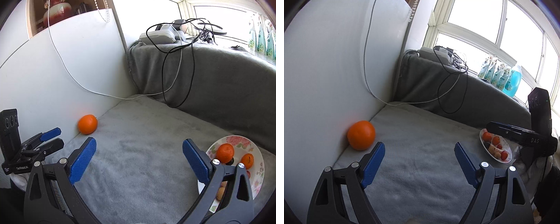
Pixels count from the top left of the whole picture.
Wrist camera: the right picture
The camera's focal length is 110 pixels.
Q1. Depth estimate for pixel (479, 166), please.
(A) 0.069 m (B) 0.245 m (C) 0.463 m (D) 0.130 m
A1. A

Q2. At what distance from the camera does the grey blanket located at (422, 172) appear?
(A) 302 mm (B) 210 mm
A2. B

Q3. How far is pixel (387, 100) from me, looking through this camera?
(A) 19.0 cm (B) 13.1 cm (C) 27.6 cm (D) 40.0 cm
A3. D

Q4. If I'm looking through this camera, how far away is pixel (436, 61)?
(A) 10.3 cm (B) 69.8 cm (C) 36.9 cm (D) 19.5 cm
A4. C

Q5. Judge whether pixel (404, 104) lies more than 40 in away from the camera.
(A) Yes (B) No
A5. B

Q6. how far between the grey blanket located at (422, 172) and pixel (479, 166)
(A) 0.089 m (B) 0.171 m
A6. B

